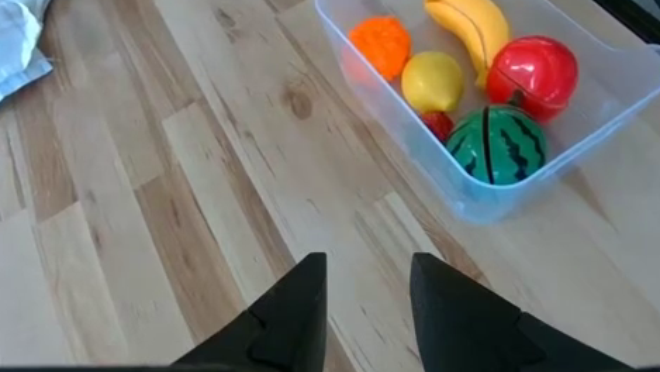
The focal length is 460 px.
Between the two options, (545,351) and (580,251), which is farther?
(580,251)

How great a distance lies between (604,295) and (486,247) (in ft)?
0.250

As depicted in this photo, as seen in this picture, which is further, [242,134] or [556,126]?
[242,134]

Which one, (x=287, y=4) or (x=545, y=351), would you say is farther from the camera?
(x=287, y=4)

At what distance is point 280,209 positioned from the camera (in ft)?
1.108

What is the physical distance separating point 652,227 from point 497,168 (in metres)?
0.115

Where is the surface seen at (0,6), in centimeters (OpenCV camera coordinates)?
(-32.0, -17.5, 44.8)

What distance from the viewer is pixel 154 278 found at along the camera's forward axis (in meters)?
0.331

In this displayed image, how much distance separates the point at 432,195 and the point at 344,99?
0.109m

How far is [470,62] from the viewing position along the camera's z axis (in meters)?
0.358

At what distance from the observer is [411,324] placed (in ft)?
0.947

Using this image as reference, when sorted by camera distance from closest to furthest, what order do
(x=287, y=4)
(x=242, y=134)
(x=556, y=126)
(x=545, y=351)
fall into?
(x=545, y=351)
(x=556, y=126)
(x=242, y=134)
(x=287, y=4)

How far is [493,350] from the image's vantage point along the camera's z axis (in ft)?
0.207

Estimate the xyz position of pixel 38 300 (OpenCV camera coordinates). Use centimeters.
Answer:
(-21.9, 8.6, 34.0)

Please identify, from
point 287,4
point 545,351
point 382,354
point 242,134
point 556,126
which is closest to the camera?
point 545,351

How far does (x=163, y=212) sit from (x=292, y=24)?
0.200m

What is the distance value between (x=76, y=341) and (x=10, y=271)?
0.089m

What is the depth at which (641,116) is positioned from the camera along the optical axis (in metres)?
0.322

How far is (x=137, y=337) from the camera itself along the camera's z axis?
31.5 cm

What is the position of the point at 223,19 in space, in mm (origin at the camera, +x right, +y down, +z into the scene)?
(-100, -157, 433)

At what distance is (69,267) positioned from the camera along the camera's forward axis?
34.8 cm

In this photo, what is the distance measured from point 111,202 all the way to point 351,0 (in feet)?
0.842

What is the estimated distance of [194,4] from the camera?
1.468 feet
